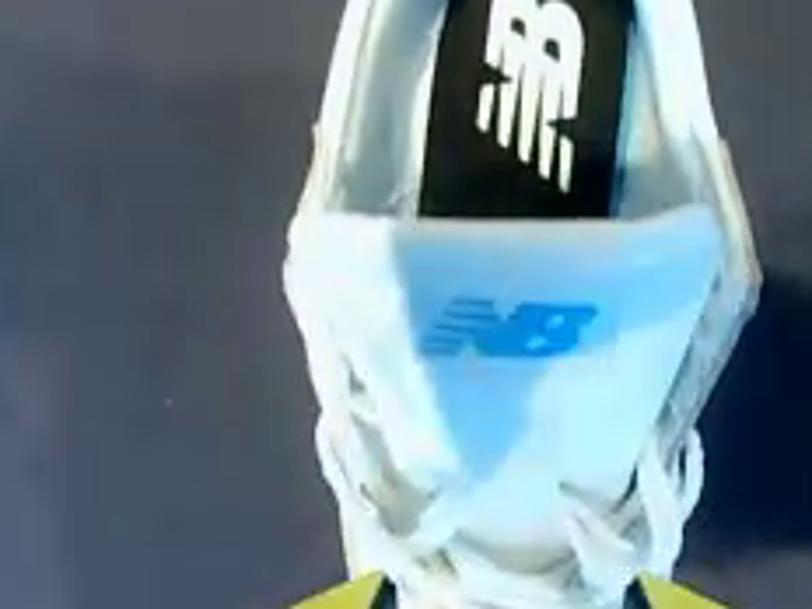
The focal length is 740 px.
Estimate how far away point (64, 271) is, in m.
0.258
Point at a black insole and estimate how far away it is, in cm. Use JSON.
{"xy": [530, 57], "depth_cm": 17.7}
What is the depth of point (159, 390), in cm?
25.9
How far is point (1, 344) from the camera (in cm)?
26.1
